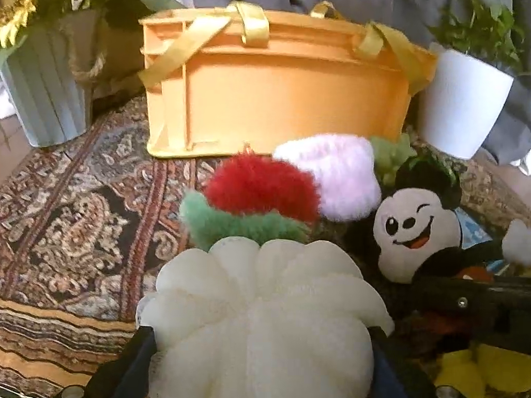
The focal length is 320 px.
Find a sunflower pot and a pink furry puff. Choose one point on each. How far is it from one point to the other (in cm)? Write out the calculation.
Sunflower pot: pixel (51, 103), depth ≈ 28.5 cm
Pink furry puff: pixel (340, 175), depth ≈ 21.8 cm
Offset in the image plane ≈ 32.3 cm
Depth offset = 28.5 − 21.8 = 6.7 cm
Distance = √(offset in the image plane² + depth offset²) = √(32.3² + 6.7²) = 33.0 cm
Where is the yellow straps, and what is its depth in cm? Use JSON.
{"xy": [253, 20], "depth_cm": 20.7}
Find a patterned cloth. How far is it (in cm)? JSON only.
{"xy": [56, 258], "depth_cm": 20.4}
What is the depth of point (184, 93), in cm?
25.0
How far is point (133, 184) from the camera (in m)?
0.273
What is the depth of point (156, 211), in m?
0.250
